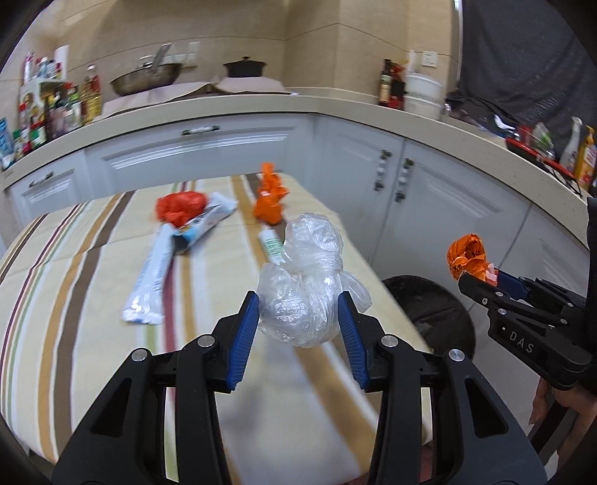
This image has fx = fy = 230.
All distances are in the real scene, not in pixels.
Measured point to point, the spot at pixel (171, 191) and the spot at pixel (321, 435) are 0.460 m apart.
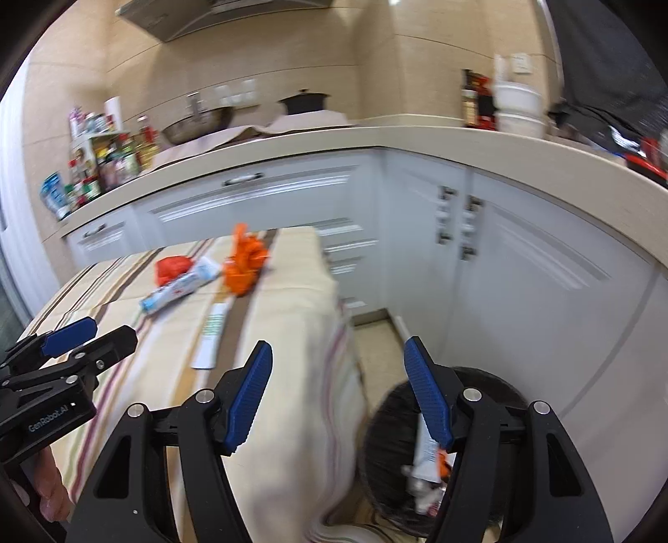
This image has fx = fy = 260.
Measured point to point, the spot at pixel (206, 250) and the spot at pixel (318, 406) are 0.370 m apart.
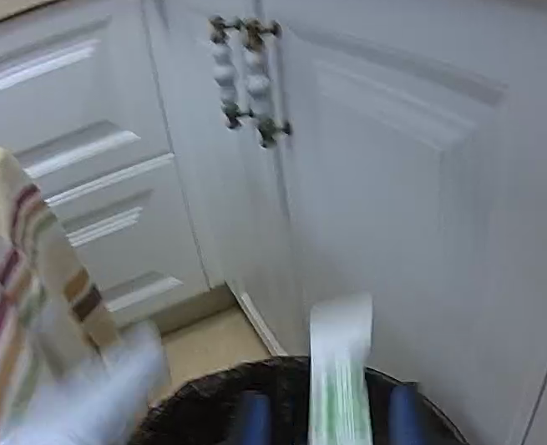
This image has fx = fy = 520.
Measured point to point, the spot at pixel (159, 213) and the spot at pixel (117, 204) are 0.085 m apart.
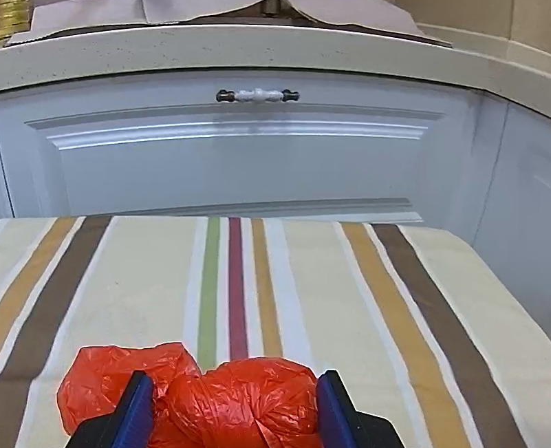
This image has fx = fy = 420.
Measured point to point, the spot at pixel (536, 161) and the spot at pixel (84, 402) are 0.686 m apart.
